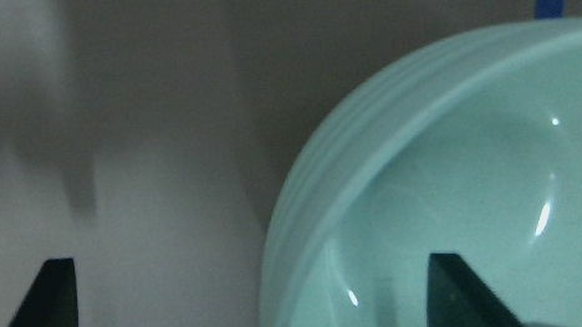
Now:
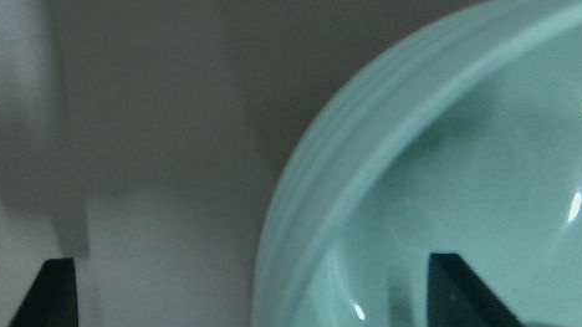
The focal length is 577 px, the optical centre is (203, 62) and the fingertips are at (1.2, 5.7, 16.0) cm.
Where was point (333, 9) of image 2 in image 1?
[332, 31]
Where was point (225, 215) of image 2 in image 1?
[232, 210]
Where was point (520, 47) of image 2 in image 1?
[503, 71]
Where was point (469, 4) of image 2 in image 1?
[458, 31]
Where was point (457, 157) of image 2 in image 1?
[442, 162]
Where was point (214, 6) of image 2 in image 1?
[223, 25]
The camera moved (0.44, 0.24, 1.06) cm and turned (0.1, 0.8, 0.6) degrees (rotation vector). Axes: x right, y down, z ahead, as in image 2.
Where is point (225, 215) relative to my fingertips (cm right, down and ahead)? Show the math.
Same point in image 1: (232, 210)
Lens distortion: small
Without the rotation = (232, 210) rotated by (-0.1, -0.8, -0.6) degrees = (225, 211)
Disparity in y = 211 - 215 = -4 px, too small to triangulate
Estimated depth ≈ 16.3 cm
Right of the camera = (x - centre x) × depth / focal length = (225 - 203) × 16.3 / 577 = 0.6 cm
Down from the camera = (y - centre y) × depth / focal length = (215 - 62) × 16.3 / 577 = 4.3 cm
From the fingertips = (right, down, depth) - fingertips = (0.6, 4.3, 16.3) - (1.2, 5.7, 16.0) = (-0.6, -1.4, 0.3) cm
Between the fingers? maybe
